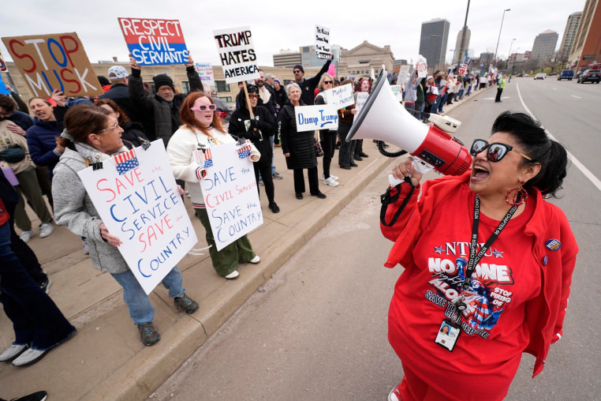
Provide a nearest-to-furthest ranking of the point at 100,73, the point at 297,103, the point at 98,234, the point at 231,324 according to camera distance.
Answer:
1. the point at 98,234
2. the point at 231,324
3. the point at 297,103
4. the point at 100,73

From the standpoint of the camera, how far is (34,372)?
6.08 feet

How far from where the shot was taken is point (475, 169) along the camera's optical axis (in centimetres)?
116

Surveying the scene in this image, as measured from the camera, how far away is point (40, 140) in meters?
2.98

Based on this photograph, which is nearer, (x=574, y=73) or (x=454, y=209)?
(x=454, y=209)

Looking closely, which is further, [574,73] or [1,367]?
[574,73]

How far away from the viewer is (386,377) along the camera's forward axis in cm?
190

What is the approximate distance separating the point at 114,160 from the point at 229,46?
2.43 metres

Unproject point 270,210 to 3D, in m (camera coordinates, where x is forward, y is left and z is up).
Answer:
(4.17, 0.47, -0.16)

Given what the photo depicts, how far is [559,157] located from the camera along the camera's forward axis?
1.08 meters

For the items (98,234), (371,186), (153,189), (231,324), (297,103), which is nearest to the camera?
(98,234)

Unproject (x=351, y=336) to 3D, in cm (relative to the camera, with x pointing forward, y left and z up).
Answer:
(221, -42, -114)

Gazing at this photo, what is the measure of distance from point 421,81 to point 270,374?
10.8 meters

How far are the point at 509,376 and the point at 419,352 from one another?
368mm

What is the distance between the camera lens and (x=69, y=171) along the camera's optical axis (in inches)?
62.1

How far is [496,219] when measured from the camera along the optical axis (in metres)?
1.13

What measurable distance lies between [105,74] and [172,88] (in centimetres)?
3007

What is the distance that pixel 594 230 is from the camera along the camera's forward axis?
3.38m

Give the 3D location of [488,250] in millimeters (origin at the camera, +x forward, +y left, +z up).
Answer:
(1102, -781, -208)

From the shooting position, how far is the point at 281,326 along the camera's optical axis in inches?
92.3

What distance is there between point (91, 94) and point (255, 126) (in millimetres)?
1842

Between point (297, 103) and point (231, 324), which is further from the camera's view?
point (297, 103)

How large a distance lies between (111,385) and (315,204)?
322 centimetres
